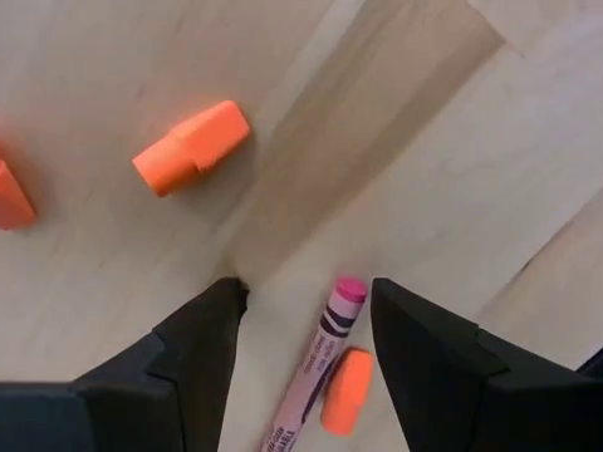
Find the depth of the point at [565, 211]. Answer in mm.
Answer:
108mm
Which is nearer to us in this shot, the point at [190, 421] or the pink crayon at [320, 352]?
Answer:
the point at [190, 421]
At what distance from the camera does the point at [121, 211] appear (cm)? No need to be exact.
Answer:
9cm
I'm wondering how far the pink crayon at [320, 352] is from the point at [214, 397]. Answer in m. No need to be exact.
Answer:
0.04m
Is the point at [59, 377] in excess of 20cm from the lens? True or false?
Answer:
false
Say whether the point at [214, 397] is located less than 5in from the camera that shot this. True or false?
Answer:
true
